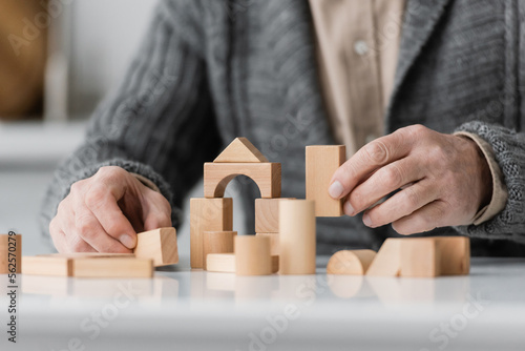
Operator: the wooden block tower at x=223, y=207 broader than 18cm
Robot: no
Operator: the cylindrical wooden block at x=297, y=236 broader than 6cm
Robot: no
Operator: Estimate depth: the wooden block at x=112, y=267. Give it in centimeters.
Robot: ~78.1cm
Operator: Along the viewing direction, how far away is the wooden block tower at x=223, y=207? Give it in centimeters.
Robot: ~85.4cm
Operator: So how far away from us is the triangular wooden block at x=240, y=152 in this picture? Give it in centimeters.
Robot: ~84.3cm
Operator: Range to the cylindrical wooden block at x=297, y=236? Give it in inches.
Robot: ~31.7in
